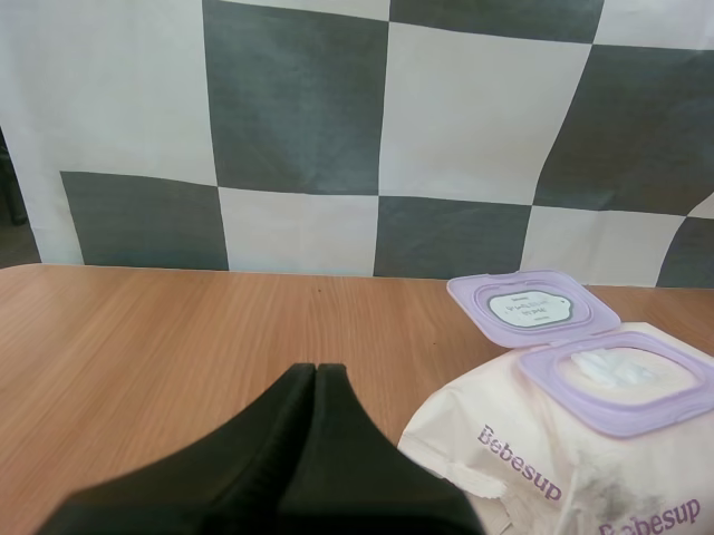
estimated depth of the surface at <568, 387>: 8 inches
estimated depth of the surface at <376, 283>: 18 inches
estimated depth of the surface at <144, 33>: 14 inches
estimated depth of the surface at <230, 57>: 14 inches
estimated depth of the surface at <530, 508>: 8 inches
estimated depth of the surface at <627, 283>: 19 inches
